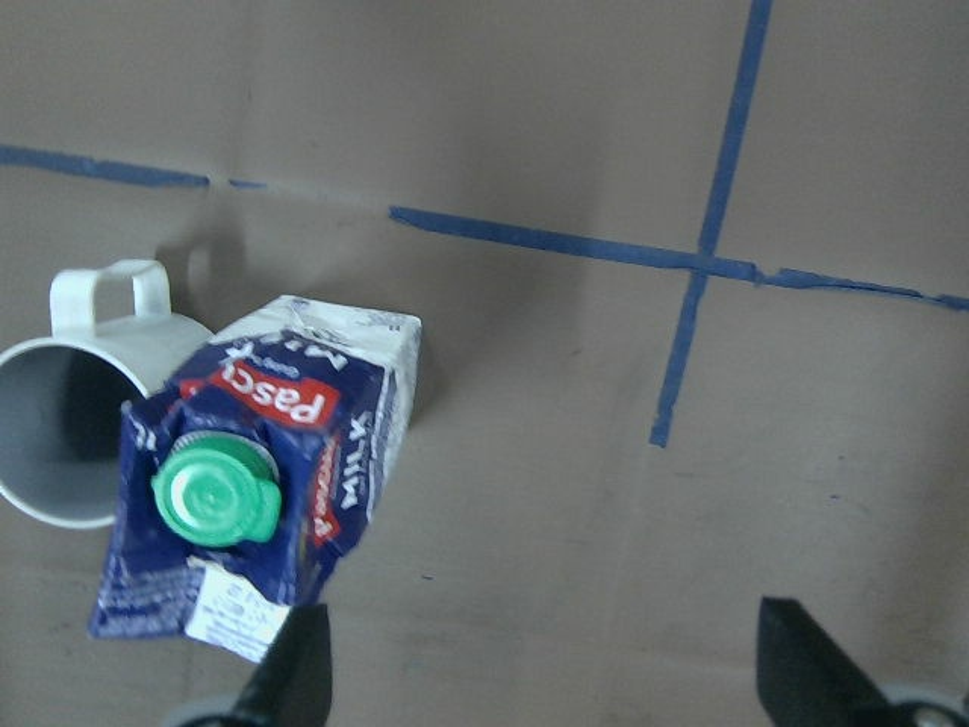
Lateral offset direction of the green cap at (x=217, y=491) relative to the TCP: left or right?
left
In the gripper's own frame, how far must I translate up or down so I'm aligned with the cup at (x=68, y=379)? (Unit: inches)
up: 1.3 inches
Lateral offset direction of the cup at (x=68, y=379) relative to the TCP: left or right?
left
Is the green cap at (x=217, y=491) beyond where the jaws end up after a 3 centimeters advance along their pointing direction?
yep
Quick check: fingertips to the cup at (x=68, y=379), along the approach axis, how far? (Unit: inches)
6.6 inches
